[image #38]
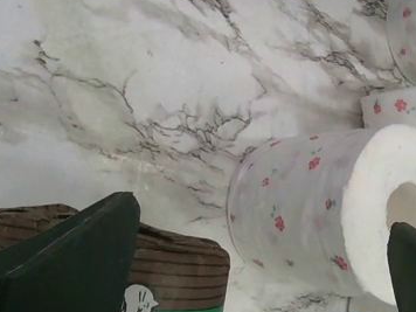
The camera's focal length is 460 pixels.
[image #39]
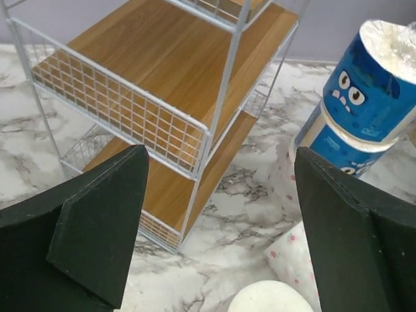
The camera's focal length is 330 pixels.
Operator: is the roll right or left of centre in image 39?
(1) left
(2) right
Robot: 2
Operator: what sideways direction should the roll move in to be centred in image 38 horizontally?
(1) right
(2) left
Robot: 2
